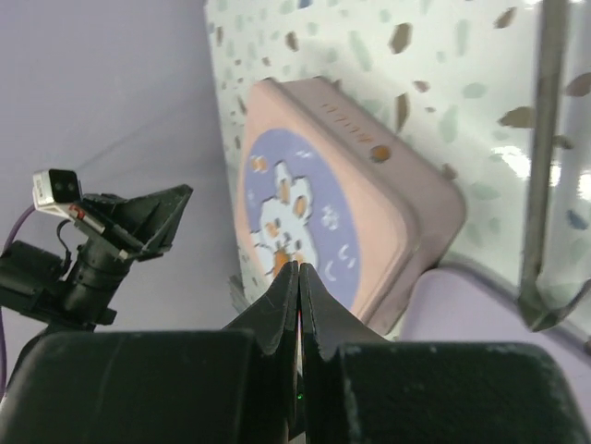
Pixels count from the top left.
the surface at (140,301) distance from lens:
650 millimetres
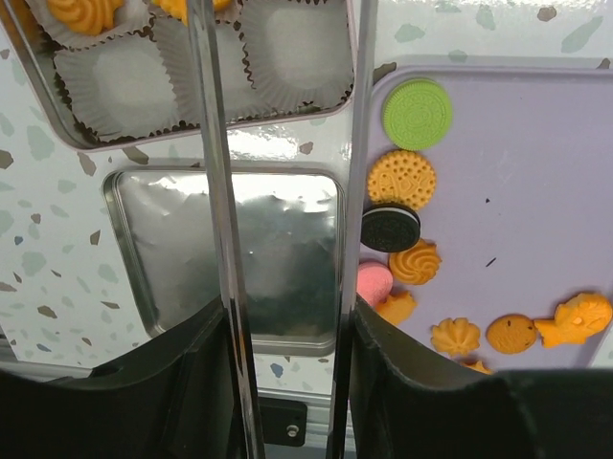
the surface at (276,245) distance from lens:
308 millimetres
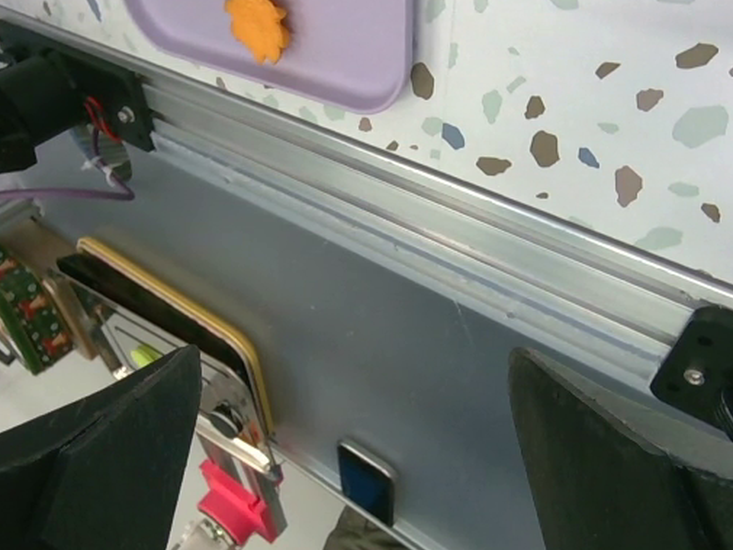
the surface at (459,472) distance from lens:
514 millimetres
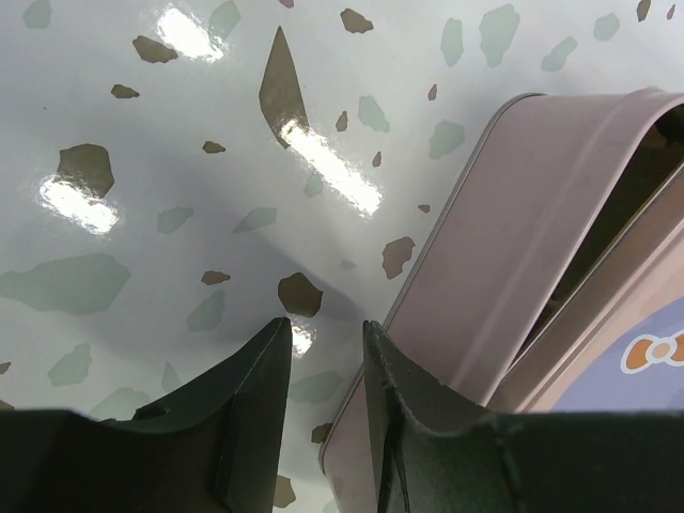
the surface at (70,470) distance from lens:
33 millimetres
